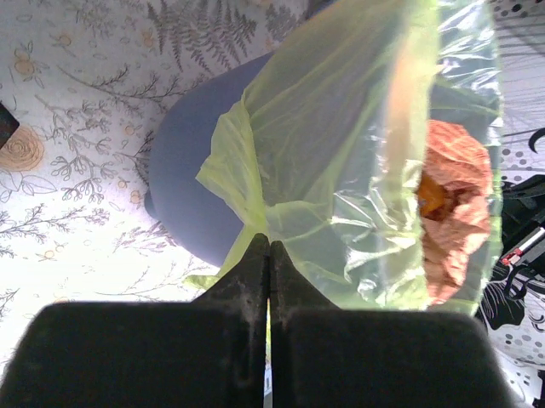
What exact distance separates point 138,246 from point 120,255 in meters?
0.020

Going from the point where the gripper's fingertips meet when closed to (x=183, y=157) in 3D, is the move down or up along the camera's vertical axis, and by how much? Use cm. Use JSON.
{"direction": "up", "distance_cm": 6.0}

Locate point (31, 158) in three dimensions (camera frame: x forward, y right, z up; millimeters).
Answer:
(276, -203, 44)

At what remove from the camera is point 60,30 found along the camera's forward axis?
0.284m

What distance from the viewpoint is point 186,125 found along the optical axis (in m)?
0.285

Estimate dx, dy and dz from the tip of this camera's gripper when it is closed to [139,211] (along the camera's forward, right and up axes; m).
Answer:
(0.197, -0.137, 0.014)

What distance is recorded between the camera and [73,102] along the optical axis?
295mm

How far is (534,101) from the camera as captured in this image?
68.4 cm

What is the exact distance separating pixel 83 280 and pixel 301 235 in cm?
25.2

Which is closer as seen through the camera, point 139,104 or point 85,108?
point 85,108

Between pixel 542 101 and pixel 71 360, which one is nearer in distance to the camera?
pixel 71 360

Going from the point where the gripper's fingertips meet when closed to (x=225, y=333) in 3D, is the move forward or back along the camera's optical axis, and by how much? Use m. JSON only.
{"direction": "back", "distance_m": 0.111}

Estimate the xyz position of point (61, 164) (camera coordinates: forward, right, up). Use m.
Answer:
(0.292, -0.187, 0.041)

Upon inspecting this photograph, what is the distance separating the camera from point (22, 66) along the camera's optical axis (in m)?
0.267

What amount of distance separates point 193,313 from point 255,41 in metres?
0.473

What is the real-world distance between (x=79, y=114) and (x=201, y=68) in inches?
5.91

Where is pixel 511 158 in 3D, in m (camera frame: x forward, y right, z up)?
(0.724, 0.530, 0.115)

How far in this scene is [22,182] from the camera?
0.273 meters

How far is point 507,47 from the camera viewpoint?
0.704 m

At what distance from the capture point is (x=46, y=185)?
0.285 meters

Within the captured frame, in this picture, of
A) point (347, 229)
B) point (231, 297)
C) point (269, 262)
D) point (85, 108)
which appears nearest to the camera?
point (231, 297)

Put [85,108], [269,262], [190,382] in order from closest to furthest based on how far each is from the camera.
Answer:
[190,382], [269,262], [85,108]

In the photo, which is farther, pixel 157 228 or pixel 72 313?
pixel 157 228

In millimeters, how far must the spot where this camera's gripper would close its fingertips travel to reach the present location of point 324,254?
28

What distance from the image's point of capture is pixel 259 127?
0.565 ft

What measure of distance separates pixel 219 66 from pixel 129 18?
4.40 inches

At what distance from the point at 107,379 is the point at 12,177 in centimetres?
31.2
